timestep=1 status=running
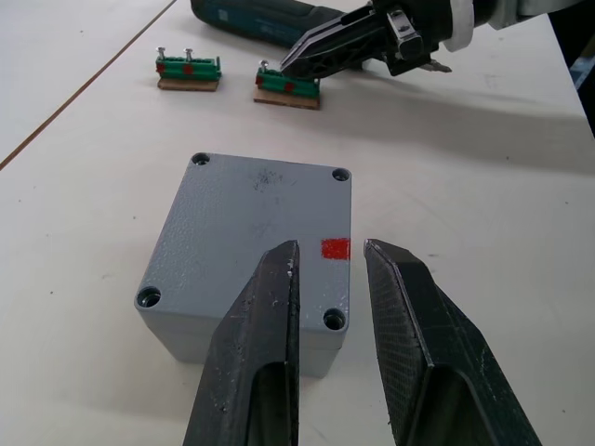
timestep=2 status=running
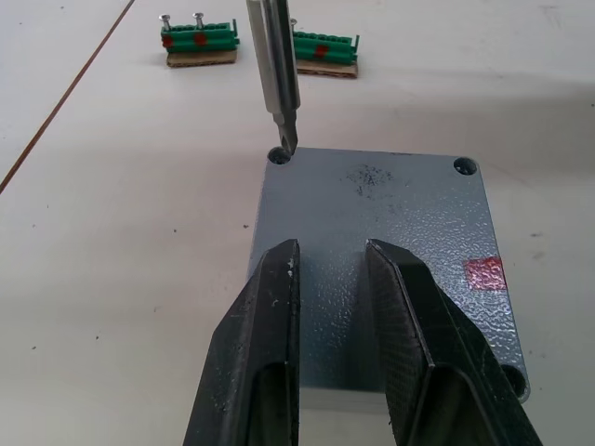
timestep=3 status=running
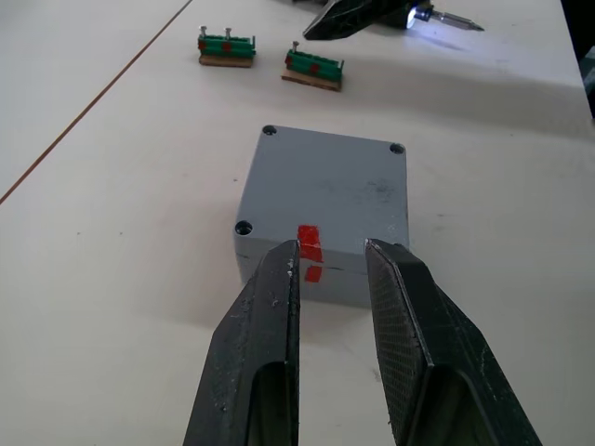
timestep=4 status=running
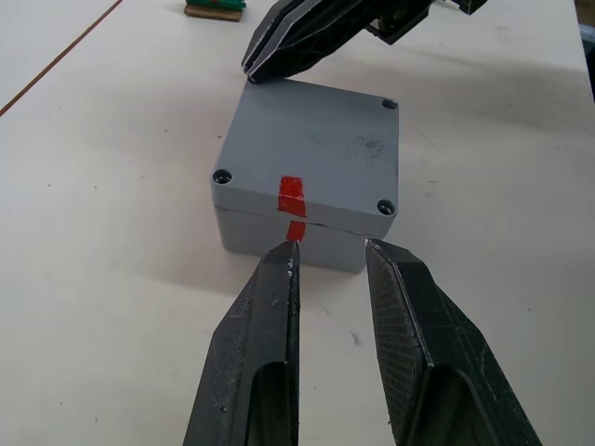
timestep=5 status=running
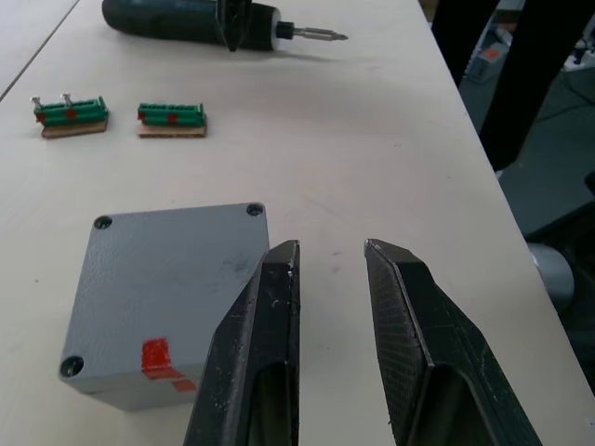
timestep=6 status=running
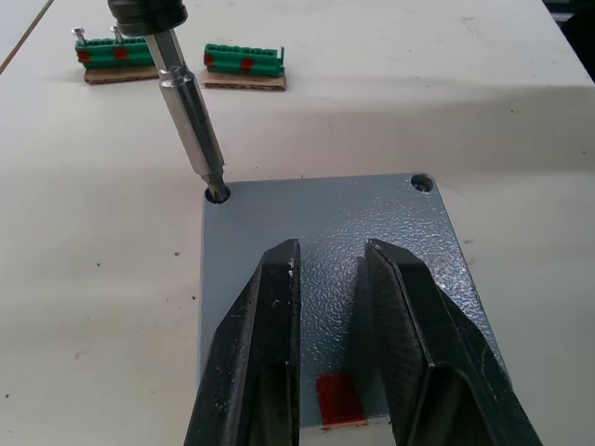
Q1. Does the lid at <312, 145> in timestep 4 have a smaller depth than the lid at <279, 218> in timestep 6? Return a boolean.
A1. false

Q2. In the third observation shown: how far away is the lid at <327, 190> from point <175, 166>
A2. 12.0 cm

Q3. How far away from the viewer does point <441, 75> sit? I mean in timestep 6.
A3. 24.5 cm

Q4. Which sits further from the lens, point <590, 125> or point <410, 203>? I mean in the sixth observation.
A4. point <590, 125>

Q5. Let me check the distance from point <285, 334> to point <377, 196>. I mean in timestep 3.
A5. 11.8 cm

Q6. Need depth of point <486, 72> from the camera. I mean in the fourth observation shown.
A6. 29.4 cm

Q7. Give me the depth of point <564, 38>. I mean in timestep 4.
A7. 33.9 cm

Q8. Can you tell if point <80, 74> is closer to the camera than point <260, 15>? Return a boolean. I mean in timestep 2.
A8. false

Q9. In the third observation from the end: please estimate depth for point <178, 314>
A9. 16.6 cm

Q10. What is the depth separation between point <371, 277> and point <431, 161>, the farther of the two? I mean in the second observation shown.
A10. 2.5 cm

